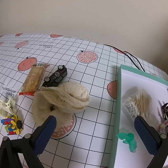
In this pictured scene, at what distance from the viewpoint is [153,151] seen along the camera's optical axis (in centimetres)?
4.6

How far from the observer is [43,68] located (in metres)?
0.217

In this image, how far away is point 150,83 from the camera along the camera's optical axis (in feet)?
0.799

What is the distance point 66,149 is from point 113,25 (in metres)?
0.459

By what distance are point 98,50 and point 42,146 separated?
32.6cm

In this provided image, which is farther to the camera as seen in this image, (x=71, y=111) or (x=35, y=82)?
(x=35, y=82)

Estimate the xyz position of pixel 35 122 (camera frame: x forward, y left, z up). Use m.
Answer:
(0.143, 0.092, -0.068)

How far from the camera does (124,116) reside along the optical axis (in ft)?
0.589

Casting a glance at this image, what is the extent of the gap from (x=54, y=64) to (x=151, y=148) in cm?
27.6

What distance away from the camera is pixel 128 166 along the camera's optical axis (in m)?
0.111

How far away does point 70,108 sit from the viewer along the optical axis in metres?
0.146

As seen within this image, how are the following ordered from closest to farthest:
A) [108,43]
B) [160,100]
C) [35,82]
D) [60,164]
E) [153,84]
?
[60,164] → [35,82] → [160,100] → [153,84] → [108,43]

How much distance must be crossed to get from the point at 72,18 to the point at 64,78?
337 mm

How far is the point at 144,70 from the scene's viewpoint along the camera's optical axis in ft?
0.895

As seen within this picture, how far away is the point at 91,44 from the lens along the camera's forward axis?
34.0 centimetres

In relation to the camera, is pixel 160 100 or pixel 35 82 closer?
pixel 35 82

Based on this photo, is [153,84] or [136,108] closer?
[136,108]

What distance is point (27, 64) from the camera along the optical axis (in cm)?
25.3

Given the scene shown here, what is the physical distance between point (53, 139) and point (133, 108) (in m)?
0.171

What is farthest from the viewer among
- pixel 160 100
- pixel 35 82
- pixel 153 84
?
pixel 153 84

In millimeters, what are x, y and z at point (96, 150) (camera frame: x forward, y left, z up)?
(138, -20, -122)

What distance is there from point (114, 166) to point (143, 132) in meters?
0.085

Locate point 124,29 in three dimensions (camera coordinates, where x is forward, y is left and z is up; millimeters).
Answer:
(331, -172, 247)
